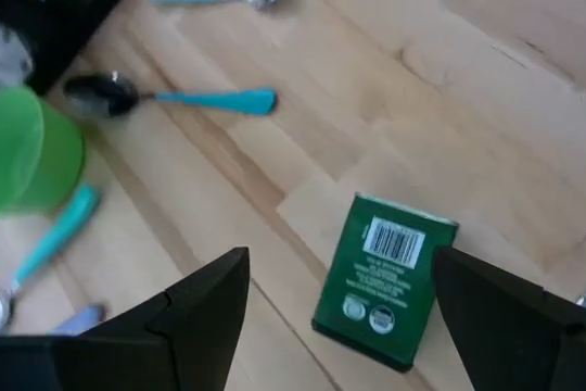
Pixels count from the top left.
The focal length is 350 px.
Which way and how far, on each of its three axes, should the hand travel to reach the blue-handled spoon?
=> It's 4.8 inches to the left, 1.3 inches up and 8.3 inches forward.
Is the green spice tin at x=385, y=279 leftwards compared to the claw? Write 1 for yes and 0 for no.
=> 0
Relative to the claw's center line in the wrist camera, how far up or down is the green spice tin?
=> Jog 1.9 inches down.
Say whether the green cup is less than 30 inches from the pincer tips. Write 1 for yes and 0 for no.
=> 1
